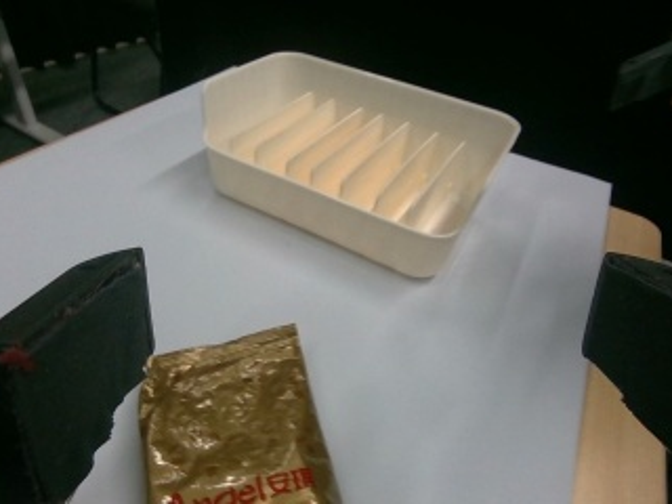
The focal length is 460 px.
[request] So how far away from us is the spot at pixel [316, 450] in this picture?
[reply] Its depth is about 21.8 cm.
[request] So how far away from us is the spot at pixel [93, 36] in this picture?
[reply] Its depth is about 218.5 cm.
[request] So how far away from us is the spot at pixel [120, 85] in this picture?
[reply] Its depth is about 203.1 cm.
